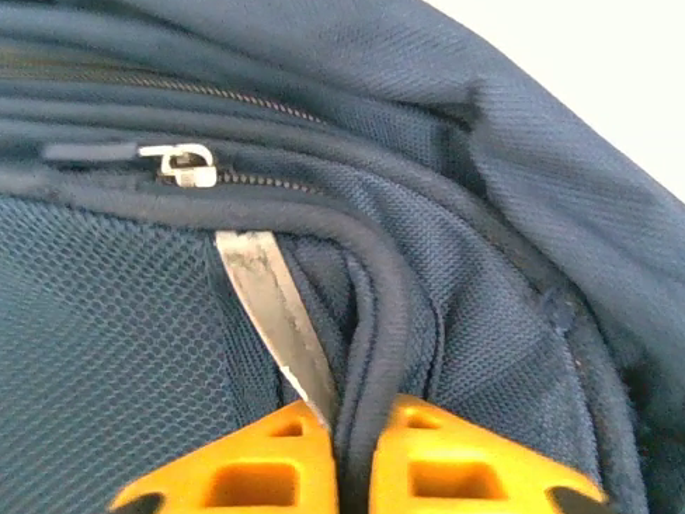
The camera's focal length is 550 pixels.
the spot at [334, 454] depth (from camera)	8 centimetres
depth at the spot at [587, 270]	9 centimetres
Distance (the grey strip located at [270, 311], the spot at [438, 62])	5 centimetres
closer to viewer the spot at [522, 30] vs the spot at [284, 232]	The spot at [284, 232]
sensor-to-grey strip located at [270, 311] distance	9 centimetres
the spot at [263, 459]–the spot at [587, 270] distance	6 centimetres
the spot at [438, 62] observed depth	9 centimetres
